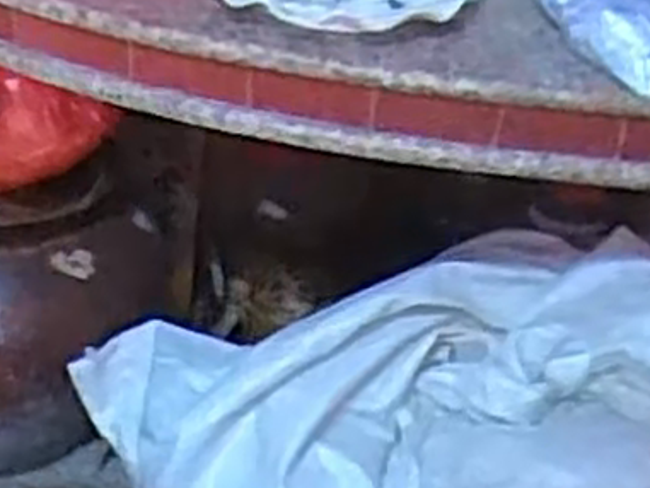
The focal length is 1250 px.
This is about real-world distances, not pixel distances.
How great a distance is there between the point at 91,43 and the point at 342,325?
0.315 meters

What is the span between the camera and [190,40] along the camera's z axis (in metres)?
0.766

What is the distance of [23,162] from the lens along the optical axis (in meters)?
0.992

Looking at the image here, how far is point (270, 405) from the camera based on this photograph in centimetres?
97.4

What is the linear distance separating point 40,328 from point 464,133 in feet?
1.516

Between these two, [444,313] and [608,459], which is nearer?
[608,459]

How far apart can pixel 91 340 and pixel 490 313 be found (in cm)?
33.8

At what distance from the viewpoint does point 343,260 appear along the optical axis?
137.7 cm

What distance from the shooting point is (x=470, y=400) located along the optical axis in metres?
1.014

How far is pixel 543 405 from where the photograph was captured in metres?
0.994

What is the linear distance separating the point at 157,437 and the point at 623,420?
35.6 centimetres

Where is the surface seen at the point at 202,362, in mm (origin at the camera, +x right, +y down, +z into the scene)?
(-100, 96, 1026)

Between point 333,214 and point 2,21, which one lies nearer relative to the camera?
point 2,21

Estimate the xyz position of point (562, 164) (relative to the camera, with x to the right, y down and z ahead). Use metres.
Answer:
(0.144, -0.049, 0.759)

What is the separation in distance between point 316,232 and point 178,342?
1.070 feet

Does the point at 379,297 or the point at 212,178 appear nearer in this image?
the point at 379,297

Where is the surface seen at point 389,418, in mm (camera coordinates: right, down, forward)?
(53, 141, 1029)

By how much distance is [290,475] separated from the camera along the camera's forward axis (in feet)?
3.181

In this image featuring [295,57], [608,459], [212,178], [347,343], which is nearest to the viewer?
[295,57]

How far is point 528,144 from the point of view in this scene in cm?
75.7

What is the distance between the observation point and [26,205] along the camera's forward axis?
3.382 feet

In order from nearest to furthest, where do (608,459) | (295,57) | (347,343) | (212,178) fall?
(295,57) → (608,459) → (347,343) → (212,178)

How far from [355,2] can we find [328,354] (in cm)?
30.3
